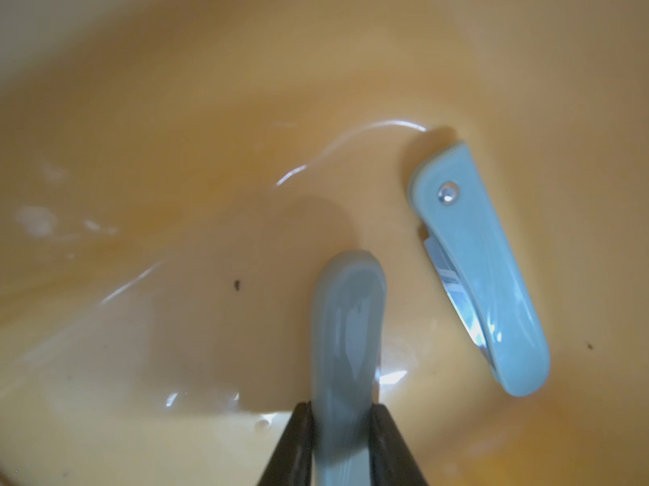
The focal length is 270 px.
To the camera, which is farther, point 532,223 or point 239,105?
point 532,223

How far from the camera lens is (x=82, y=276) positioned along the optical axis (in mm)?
78

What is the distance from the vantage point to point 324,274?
0.09 metres

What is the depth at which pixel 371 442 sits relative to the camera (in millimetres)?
84

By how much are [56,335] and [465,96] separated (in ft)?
0.45

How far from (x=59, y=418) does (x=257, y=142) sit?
0.329 ft

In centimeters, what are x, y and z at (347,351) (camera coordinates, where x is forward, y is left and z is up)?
(8.1, -0.7, -3.1)

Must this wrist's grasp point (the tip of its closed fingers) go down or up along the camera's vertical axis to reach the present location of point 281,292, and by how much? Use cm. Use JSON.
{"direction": "up", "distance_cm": 3.9}

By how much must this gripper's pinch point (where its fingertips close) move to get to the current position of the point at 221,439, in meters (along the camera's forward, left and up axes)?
(0.002, 0.039, -0.012)

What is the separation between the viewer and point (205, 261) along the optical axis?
0.270 ft

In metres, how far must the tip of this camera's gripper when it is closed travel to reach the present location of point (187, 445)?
0.05

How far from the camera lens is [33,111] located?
0.228 feet

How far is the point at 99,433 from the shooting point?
8.7 centimetres

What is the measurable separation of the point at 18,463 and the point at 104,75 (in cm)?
11.2

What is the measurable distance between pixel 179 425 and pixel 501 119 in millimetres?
141

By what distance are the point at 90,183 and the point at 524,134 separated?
0.13 meters

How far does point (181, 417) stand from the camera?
9.1cm

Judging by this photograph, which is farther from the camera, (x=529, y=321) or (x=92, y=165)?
(x=529, y=321)

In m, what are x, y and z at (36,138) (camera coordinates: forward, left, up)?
(0.071, 0.072, 0.025)

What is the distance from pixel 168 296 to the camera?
0.270 feet

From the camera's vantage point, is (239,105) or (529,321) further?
(529,321)

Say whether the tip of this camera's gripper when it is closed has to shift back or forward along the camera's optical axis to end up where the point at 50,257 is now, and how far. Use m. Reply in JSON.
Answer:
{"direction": "back", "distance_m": 0.017}

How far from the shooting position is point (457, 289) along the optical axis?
9.3cm

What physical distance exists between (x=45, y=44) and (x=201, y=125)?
0.04m

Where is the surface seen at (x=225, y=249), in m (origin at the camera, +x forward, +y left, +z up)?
(0.083, 0.030, -0.002)
